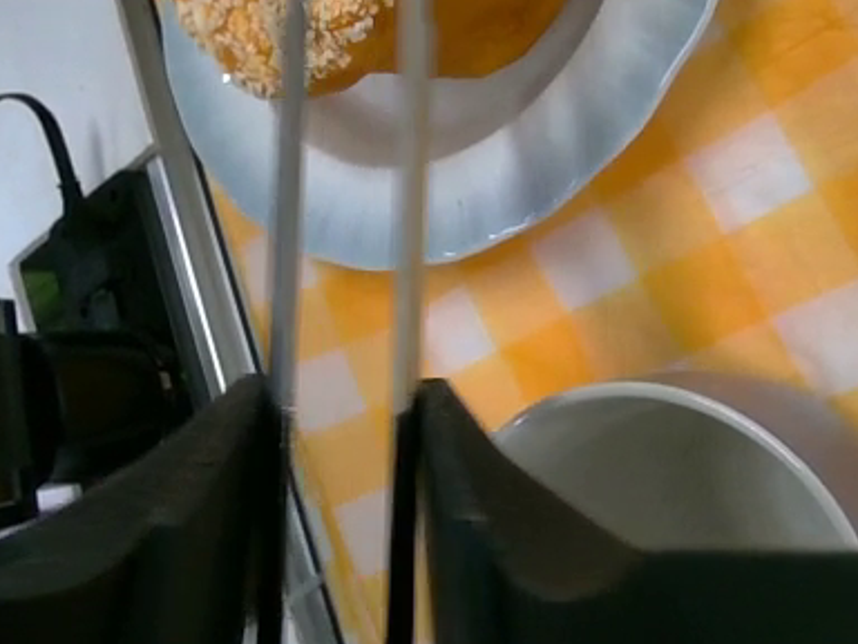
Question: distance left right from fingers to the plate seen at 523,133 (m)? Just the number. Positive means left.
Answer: -0.046

